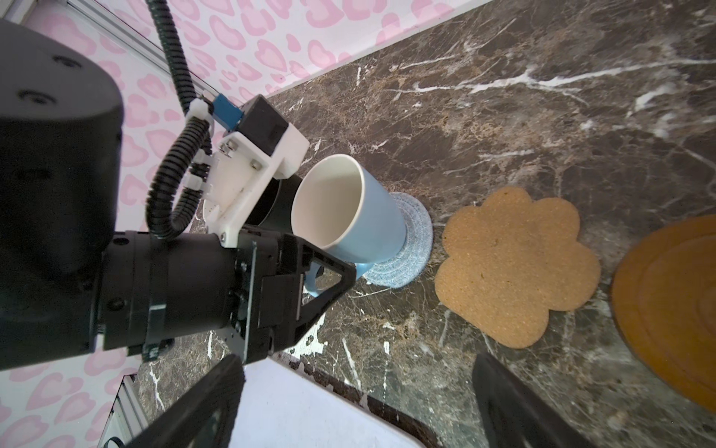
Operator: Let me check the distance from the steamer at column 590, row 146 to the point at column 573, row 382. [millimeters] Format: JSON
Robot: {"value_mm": null}
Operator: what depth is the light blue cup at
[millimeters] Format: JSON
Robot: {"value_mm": 193}
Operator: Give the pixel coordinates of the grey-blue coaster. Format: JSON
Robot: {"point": [415, 248]}
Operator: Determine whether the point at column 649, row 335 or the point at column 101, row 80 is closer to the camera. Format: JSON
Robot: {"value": "point at column 101, row 80"}
